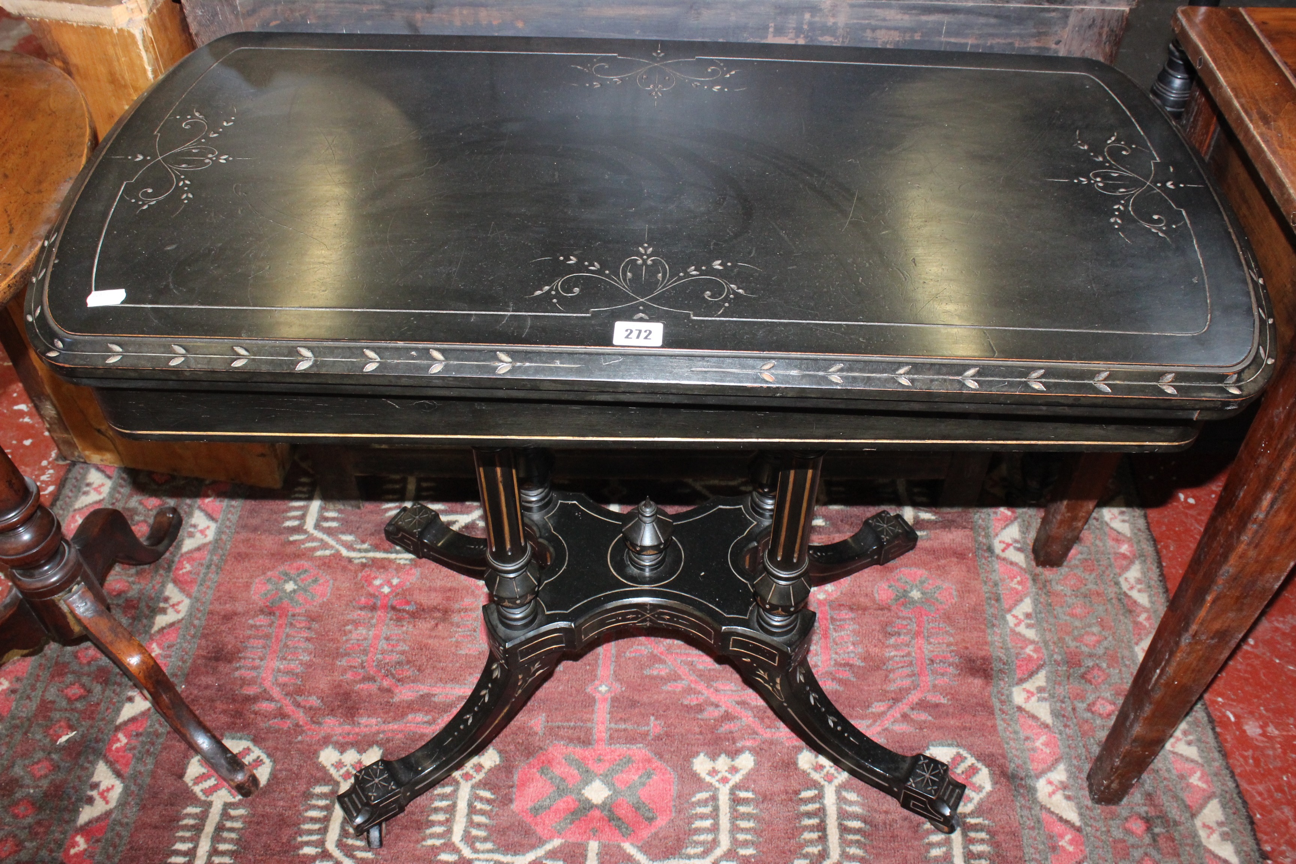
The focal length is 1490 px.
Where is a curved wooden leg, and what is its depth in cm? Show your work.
Pixel: (850, 743)
Endpoints: (734, 652), (957, 818)
Span in pixels = √((957 - 734)² + (818 - 652)²) = 278 px
Physical span ≈ 25.9 cm
Distance = focal length × physical span / span in pixels = 1490 × 25.9 / 278 = 138.8 cm
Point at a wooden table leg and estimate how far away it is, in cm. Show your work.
Pixel: (157, 687)
Endpoints: (71, 593), (250, 793)
Span in pixels = √((250 - 71)² + (793 - 593)²) = 268 px
Physical span ≈ 24.3 cm
Distance = focal length × physical span / span in pixels = 1490 × 24.3 / 268 = 135.1 cm
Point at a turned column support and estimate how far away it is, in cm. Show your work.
Pixel: (788, 544)
Endpoints: (774, 633), (804, 452)
Span in pixels = √((804 - 774)² + (633 - 452)²) = 183 px
Physical span ≈ 16.2 cm
Distance = focal length × physical span / span in pixels = 1490 × 16.2 / 183 = 131.9 cm
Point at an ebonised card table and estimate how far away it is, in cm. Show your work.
Pixel: (653, 306)
Endpoints: (36, 288), (1270, 324)
Span in pixels = √((1270 - 36)² + (324 - 288)²) = 1235 px
Physical span ≈ 93.6 cm
Distance = focal length × physical span / span in pixels = 1490 × 93.6 / 1235 = 112.9 cm
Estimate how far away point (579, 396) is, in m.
1.045
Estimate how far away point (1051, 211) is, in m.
1.149
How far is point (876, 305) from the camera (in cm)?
107.3
